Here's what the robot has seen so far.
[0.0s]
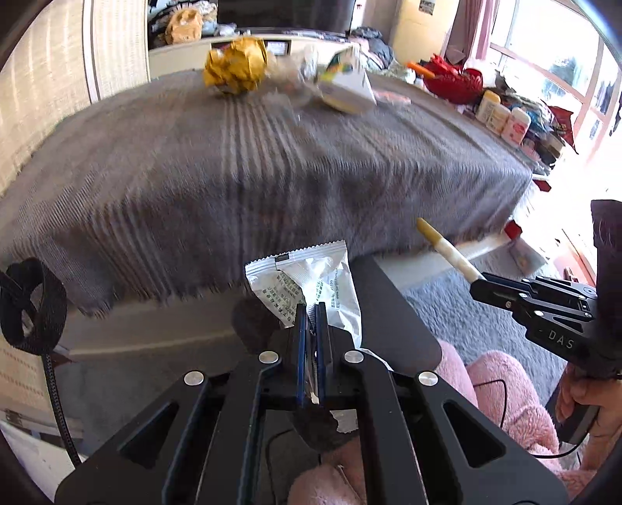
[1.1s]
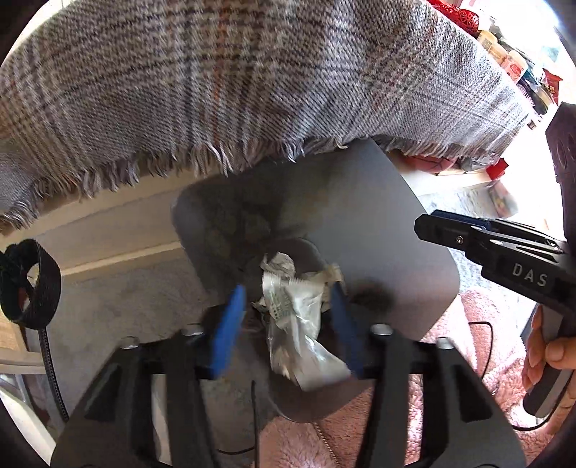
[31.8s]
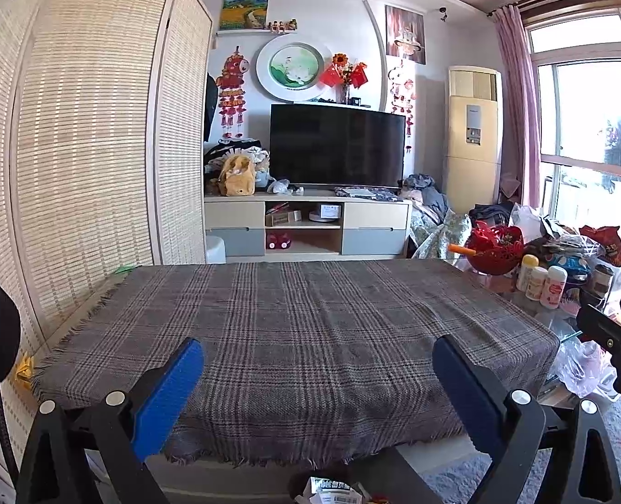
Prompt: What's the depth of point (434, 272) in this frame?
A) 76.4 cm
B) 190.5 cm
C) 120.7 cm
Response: A

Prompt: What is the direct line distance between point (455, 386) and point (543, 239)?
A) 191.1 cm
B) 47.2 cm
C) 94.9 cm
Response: C

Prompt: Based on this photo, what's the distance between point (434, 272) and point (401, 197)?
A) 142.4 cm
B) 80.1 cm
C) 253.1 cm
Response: A

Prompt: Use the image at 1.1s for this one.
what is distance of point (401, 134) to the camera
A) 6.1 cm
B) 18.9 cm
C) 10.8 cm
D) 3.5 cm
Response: B

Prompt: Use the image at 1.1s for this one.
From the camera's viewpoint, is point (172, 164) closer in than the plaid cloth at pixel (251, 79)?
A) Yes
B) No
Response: B

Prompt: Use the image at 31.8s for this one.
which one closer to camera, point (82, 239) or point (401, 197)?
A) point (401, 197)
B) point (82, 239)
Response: B

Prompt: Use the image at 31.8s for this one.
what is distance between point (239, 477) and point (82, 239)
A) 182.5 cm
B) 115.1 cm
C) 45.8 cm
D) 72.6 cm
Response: D

